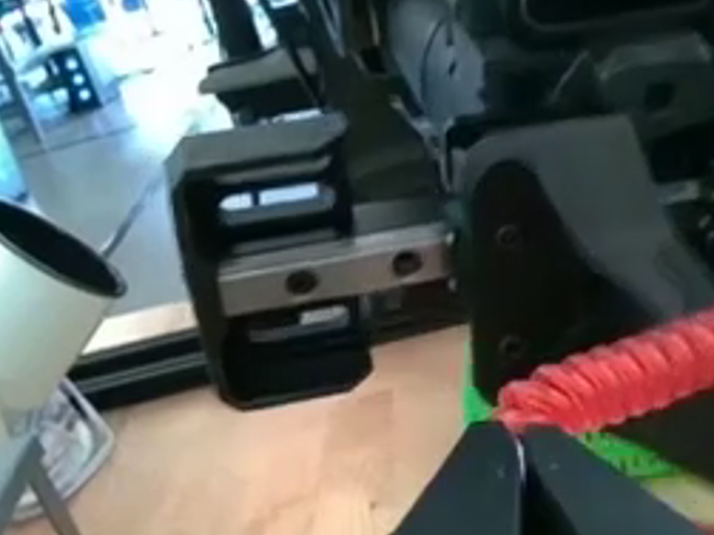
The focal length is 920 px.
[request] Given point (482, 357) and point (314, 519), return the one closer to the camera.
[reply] point (482, 357)
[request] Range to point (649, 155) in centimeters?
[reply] about 18.0 centimeters
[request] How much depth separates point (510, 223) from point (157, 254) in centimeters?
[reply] about 328.4 centimeters
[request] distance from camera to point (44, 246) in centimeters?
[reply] about 60.1 centimeters
